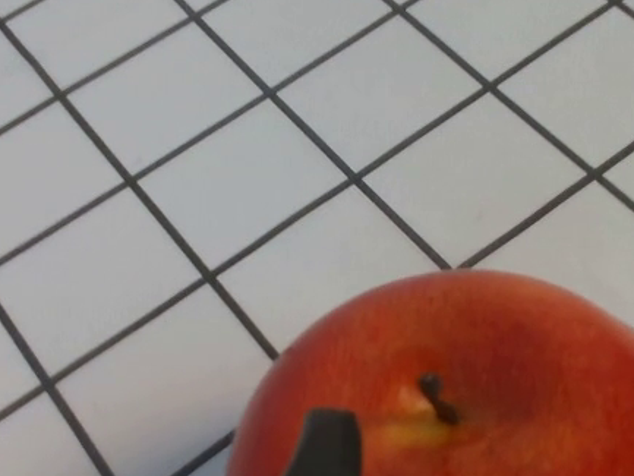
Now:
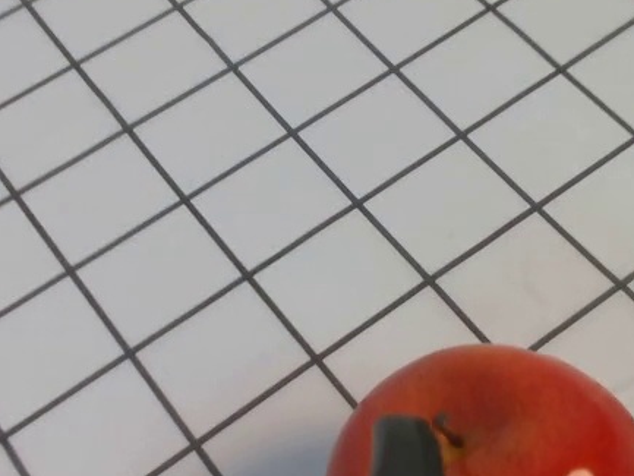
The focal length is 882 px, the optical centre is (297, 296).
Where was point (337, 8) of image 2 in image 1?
out of view
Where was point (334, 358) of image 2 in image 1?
hidden
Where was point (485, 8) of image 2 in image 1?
out of view
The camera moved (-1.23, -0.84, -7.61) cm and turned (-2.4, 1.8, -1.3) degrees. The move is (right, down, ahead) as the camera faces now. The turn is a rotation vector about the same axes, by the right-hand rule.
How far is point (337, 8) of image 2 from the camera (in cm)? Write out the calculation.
Match in image 1: out of view, so can't triangulate
Estimated depth ≈ 34.5 cm
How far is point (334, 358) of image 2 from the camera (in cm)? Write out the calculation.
Match in image 1: hidden, so can't triangulate
Estimated depth ≈ 28.4 cm
